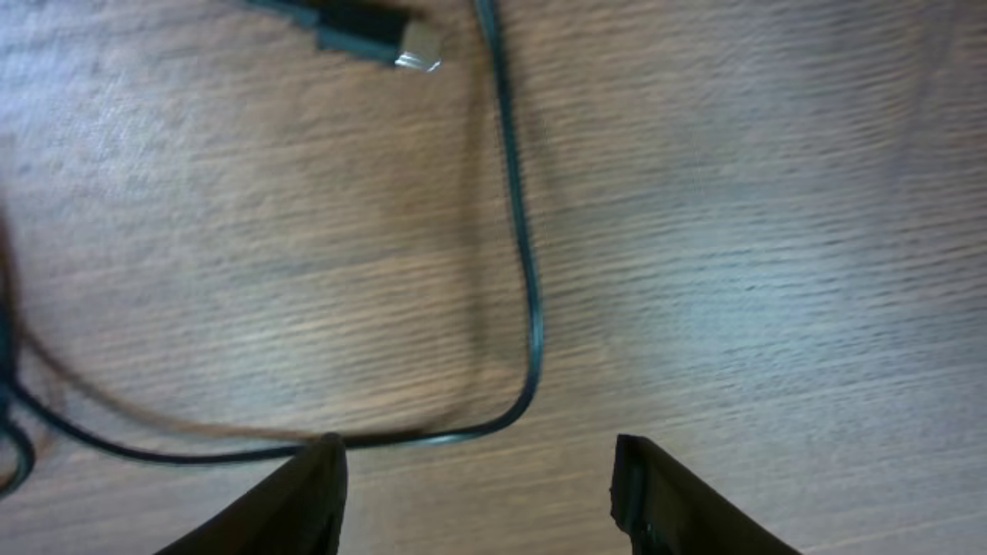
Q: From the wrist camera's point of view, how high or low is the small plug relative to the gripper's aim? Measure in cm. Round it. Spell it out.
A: up by seven centimetres
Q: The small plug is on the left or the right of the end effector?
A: left
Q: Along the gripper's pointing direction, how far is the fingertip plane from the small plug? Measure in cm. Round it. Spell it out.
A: three centimetres
